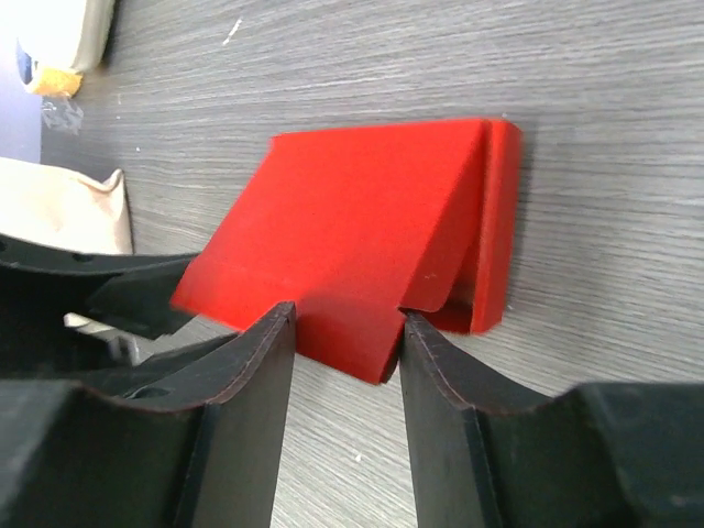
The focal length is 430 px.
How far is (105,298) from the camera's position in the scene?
199 millimetres

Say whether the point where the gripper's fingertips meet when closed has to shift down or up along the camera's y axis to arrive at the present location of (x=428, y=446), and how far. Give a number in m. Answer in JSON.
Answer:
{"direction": "down", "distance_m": 0.018}

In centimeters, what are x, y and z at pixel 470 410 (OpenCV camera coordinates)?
(1.6, 2.1, 6.0)

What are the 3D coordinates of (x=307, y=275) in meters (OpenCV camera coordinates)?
(-0.018, 0.005, 0.164)

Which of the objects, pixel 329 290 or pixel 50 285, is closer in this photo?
pixel 329 290

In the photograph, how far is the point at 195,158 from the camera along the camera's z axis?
335mm

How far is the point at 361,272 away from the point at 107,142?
405mm

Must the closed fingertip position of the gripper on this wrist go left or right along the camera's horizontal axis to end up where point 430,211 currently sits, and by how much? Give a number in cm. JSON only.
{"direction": "right", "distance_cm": 3.0}

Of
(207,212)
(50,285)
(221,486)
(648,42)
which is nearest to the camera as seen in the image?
(221,486)

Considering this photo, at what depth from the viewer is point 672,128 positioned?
0.147 m

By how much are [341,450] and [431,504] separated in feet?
0.564

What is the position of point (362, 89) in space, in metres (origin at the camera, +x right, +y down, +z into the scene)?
(0.005, -0.093, 0.231)

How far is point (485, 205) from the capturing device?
161mm

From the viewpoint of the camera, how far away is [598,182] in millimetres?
161

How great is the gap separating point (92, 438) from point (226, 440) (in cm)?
3.0

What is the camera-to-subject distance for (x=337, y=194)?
0.179 m

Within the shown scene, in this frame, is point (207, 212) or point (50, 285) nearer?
point (50, 285)

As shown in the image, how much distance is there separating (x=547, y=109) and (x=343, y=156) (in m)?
0.086

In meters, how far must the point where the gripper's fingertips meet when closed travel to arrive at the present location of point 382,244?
0.028

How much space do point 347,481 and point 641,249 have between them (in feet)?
0.626

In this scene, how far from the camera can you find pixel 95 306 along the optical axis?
0.199m

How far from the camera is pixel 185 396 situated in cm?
7.1

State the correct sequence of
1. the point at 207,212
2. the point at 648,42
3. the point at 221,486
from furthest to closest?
1. the point at 207,212
2. the point at 648,42
3. the point at 221,486

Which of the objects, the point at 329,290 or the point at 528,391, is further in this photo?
the point at 329,290

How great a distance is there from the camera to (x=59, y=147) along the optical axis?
0.524 meters

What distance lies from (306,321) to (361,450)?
11.9 centimetres

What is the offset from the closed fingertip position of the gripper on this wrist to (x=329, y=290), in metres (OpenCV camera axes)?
(-0.006, -0.008, 0.005)
